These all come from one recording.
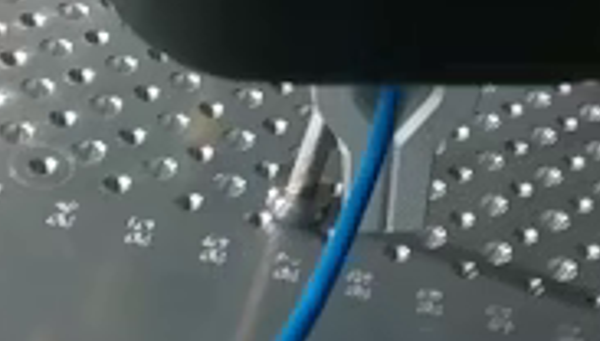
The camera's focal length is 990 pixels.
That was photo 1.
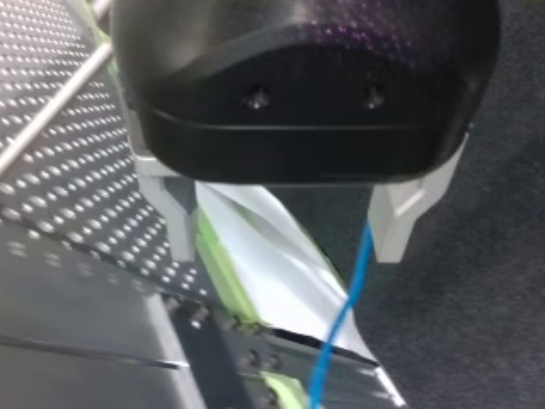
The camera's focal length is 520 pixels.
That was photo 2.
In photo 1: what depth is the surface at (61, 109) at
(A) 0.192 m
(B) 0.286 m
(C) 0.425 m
(B) 0.286 m
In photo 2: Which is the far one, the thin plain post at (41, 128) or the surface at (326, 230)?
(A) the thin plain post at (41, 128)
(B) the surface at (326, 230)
(B) the surface at (326, 230)
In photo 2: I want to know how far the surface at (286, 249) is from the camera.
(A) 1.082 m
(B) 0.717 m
(B) 0.717 m
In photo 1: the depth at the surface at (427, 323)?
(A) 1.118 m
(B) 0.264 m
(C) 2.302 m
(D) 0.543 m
(B) 0.264 m
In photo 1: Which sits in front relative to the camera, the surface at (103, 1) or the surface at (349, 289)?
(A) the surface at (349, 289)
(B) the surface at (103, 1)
(A) the surface at (349, 289)
